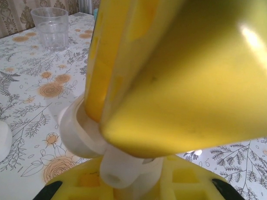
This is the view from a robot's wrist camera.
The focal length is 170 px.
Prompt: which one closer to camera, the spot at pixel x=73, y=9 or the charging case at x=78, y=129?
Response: the charging case at x=78, y=129

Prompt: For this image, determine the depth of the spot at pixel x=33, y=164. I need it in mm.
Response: 217mm

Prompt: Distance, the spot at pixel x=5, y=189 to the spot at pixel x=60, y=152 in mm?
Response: 68mm

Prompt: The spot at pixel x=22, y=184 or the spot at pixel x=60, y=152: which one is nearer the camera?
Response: the spot at pixel x=22, y=184

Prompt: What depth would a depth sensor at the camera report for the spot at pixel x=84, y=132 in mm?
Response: 61mm

